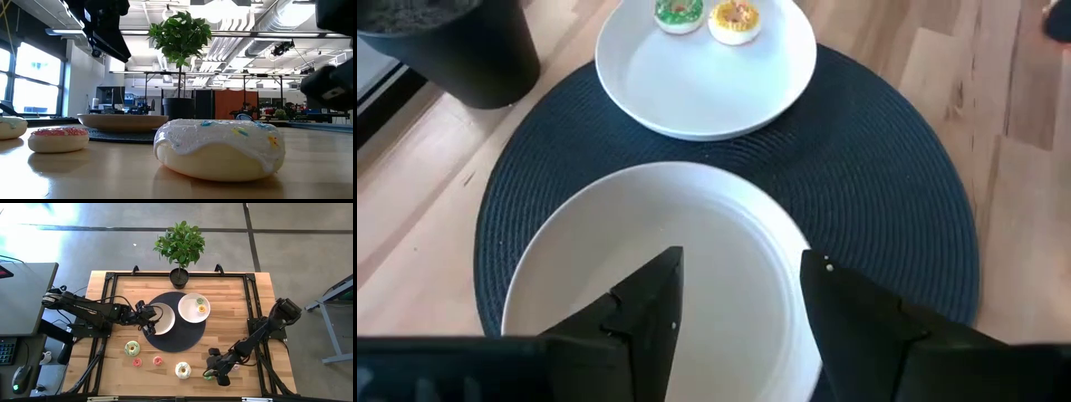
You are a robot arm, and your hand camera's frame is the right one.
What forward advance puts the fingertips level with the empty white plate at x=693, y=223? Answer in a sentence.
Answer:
Along where the gripper points, the separation between its tips and the empty white plate at x=693, y=223 is 151 millimeters.
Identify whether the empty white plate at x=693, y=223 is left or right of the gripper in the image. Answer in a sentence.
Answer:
In this image, the empty white plate at x=693, y=223 sits on the gripper's left.
